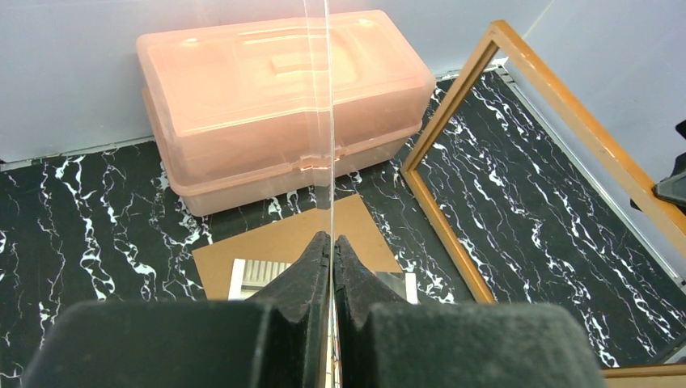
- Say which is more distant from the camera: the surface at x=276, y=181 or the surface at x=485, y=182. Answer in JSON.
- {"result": "surface at x=485, y=182"}
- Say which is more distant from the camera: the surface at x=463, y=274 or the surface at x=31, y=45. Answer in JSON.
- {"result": "surface at x=463, y=274"}
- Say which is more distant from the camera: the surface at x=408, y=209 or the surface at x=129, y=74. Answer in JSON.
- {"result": "surface at x=408, y=209"}
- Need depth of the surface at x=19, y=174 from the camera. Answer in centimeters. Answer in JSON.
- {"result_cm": 54.6}
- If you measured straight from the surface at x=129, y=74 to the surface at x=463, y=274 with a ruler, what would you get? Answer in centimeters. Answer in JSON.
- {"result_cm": 63.4}
